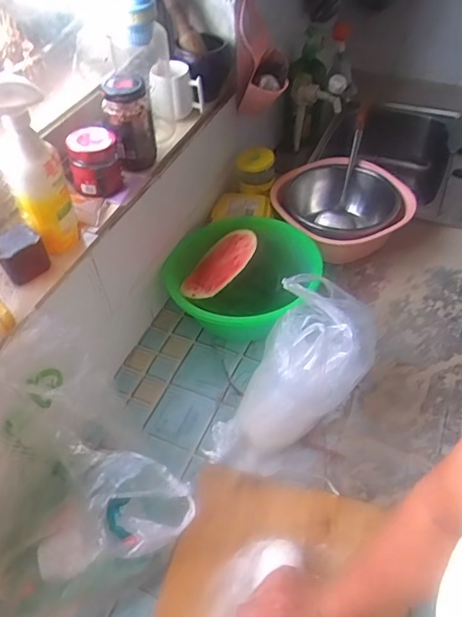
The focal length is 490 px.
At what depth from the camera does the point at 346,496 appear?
707 mm

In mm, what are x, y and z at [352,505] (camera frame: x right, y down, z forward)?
(175, 282, 696)

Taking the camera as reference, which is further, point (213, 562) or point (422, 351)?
point (422, 351)

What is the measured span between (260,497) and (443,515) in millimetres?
334

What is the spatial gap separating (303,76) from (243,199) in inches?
15.61

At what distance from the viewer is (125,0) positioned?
2.211ft

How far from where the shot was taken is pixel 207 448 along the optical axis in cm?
77.4

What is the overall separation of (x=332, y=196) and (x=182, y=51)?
0.447 metres

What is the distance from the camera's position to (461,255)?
103.7cm

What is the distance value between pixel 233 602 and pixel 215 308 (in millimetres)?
432

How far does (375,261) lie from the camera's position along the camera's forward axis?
1.025 m

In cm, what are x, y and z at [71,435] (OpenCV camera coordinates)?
(-18.9, 15.0, 57.7)

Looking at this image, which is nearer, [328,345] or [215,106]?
[328,345]

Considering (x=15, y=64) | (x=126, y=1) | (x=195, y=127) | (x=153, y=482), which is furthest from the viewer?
(x=195, y=127)

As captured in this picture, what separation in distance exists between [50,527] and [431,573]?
463mm

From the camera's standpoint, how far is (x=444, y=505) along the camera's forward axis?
412 millimetres

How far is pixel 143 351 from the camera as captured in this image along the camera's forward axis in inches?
35.49

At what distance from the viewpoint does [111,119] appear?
72.4cm

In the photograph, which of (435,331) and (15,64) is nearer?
(15,64)

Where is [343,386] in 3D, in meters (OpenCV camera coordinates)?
(0.156, 0.108, 0.674)

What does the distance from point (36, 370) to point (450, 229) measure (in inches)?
35.64

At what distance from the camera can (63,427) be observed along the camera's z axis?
588 millimetres

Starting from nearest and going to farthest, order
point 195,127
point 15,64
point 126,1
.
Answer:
point 126,1, point 15,64, point 195,127
